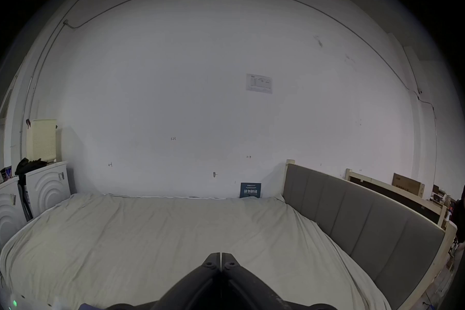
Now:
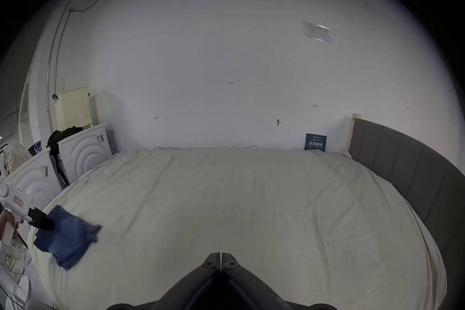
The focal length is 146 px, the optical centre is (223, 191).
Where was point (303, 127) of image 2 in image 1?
[238, 177]
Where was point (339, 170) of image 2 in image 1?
[263, 217]
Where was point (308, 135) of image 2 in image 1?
[242, 184]
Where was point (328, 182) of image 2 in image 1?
[245, 232]
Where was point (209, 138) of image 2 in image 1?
[154, 189]
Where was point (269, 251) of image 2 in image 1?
hidden
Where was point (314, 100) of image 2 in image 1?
[248, 152]
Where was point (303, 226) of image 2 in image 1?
hidden
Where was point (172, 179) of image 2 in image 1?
[114, 230]
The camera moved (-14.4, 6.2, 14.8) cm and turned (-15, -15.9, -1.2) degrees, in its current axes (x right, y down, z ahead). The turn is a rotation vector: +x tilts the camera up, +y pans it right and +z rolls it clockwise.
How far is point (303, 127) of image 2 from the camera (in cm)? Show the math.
In image 1: (238, 177)
Lens distortion: too large to triangulate
Depth ≈ 90.0 cm
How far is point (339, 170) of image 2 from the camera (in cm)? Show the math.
In image 1: (263, 217)
Lens distortion: too large to triangulate
Depth ≈ 59.1 cm
